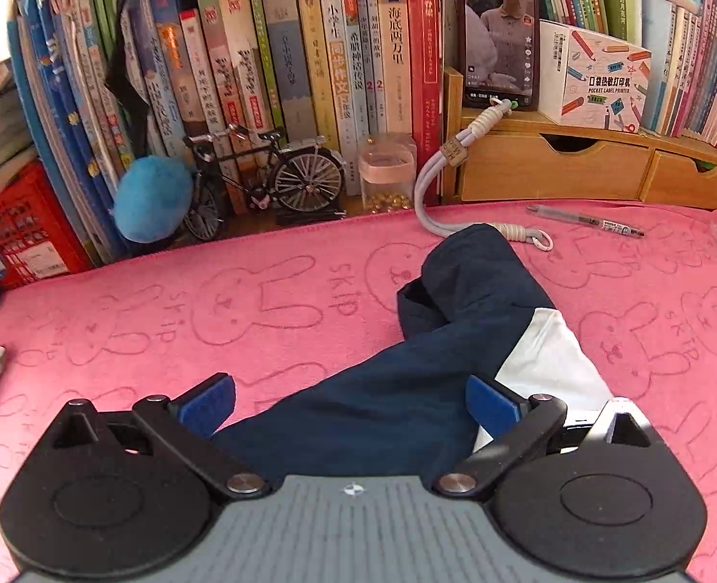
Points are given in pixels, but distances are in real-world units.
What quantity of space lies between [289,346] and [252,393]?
40 millimetres

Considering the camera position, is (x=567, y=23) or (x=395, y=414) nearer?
(x=395, y=414)

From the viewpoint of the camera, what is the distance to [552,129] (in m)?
0.270

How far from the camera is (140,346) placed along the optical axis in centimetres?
23.6

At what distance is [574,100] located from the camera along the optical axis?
0.796 ft

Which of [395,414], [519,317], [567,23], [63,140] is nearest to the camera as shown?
[395,414]

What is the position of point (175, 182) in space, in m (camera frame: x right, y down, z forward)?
(-0.148, -0.088, 0.257)

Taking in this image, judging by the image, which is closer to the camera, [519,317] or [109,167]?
[519,317]

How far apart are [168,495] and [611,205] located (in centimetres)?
42.8

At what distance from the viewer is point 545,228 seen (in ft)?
0.963

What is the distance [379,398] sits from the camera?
0.137 m

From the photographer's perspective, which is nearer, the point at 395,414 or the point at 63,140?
the point at 395,414

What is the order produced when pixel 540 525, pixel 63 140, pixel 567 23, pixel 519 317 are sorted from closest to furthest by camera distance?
pixel 540 525 → pixel 519 317 → pixel 63 140 → pixel 567 23

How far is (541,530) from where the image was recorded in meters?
0.044

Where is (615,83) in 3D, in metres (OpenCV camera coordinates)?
(0.238, -0.190, 0.228)

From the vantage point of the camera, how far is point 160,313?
0.845 feet

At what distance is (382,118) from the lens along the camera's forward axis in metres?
0.291

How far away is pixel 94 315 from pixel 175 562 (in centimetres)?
30.6

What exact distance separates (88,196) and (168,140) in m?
0.096

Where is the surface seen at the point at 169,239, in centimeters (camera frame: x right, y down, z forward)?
(-17.9, -5.0, 30.8)

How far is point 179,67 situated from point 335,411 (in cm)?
28.5

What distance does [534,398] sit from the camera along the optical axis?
0.094 metres

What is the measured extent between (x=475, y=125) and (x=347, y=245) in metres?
0.145
